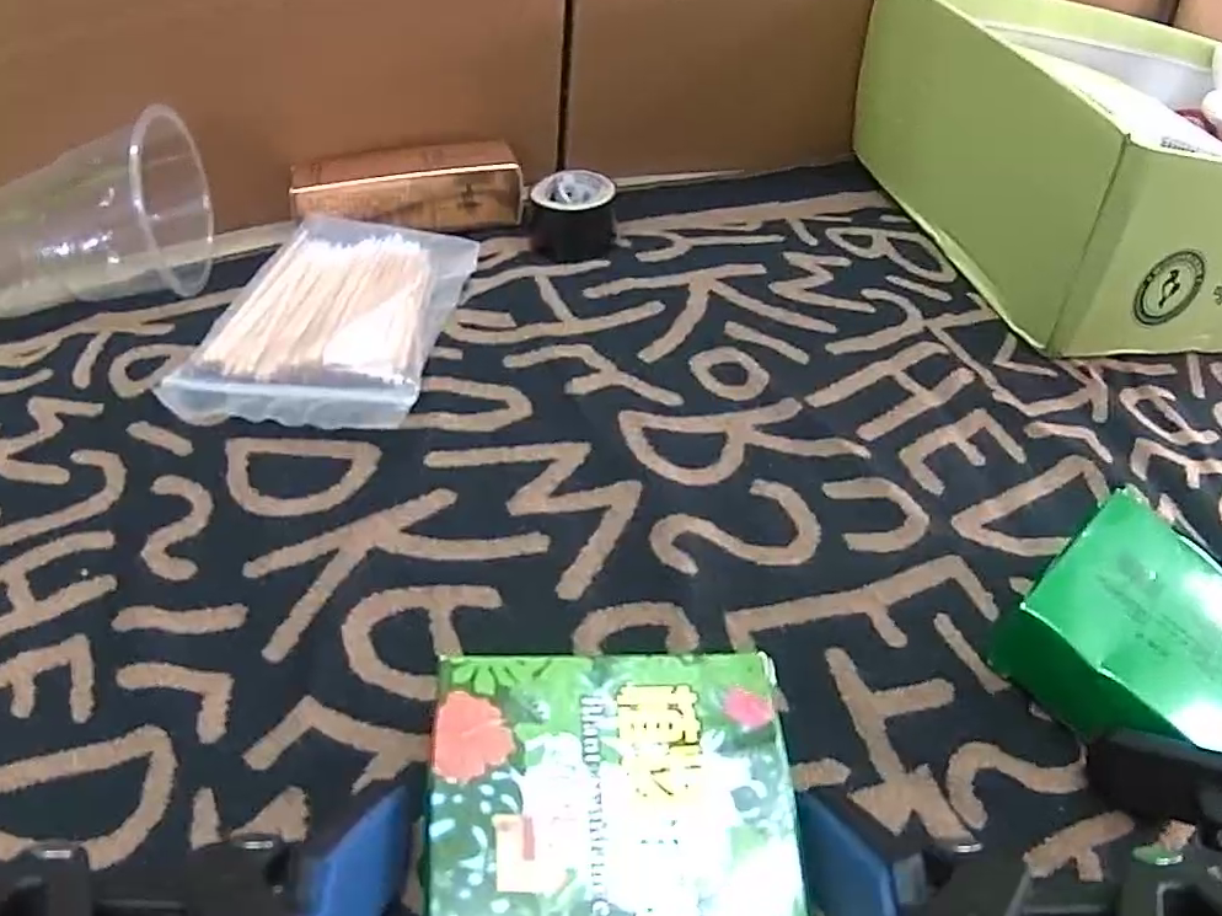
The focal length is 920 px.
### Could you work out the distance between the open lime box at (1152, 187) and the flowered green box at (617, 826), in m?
0.248 m

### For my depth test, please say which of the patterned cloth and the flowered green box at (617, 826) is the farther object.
The patterned cloth

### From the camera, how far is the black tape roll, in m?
0.290 m

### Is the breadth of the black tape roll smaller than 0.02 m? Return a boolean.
False

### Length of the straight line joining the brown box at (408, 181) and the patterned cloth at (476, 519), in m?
0.152 m

